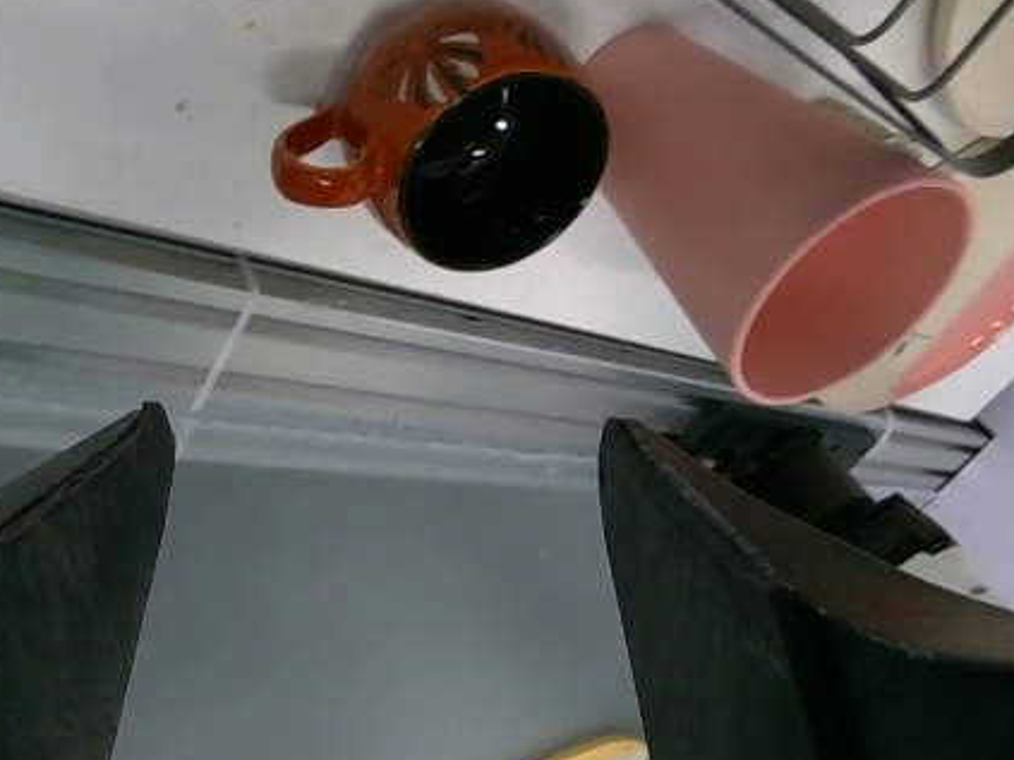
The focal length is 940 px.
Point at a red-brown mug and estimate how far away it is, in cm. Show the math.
Position in the image: (507, 164)
Endpoints: (359, 58), (548, 243)
Size in pixels = √((548 − 359)² + (243 − 58)²) = 264 px
Real size ≈ 8.6 cm
Depth = focal length × real size / size in pixels = 940 × 8.6 / 264 = 30.6 cm
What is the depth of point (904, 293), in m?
0.31
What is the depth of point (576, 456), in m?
0.52
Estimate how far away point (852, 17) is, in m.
0.39
